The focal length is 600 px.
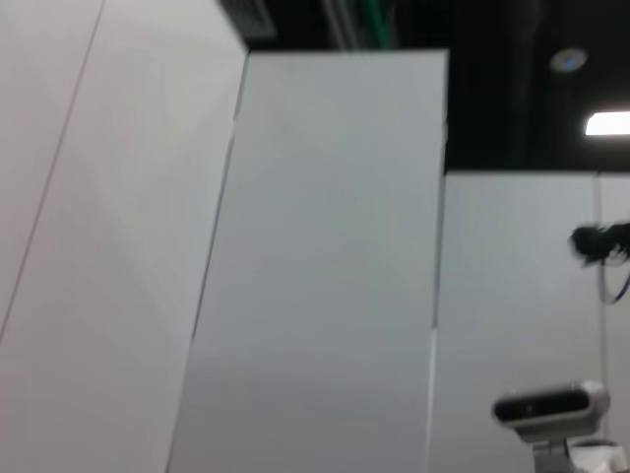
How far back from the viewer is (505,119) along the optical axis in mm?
4303

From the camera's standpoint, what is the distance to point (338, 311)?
1.036 meters

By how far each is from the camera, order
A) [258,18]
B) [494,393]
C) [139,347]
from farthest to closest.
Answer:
[258,18]
[494,393]
[139,347]

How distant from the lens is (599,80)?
150.57 inches

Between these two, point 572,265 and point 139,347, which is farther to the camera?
point 572,265

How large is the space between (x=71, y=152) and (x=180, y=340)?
15.56 inches

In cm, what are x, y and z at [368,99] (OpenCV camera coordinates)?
(12.2, -28.3, 121.3)

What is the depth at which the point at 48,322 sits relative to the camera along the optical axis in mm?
732

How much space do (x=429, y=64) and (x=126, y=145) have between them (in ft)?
2.110

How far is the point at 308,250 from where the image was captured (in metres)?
1.100

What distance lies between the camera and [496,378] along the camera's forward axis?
1.358m

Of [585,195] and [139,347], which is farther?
[585,195]

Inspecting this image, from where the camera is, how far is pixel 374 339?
1.000 meters

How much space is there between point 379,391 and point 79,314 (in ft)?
1.547

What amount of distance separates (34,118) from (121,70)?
0.200 m

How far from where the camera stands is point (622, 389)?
1.267 meters

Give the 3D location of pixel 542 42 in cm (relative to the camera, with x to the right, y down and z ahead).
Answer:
(141.4, -118.6, 365.6)

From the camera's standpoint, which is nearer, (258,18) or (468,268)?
(468,268)

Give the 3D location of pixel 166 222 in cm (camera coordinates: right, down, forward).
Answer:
(-23.5, -2.8, 99.6)

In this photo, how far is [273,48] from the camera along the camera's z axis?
12.711 ft

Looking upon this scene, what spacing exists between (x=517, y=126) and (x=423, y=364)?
148.20 inches

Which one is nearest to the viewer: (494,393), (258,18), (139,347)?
(139,347)

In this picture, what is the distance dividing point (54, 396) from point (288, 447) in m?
0.382
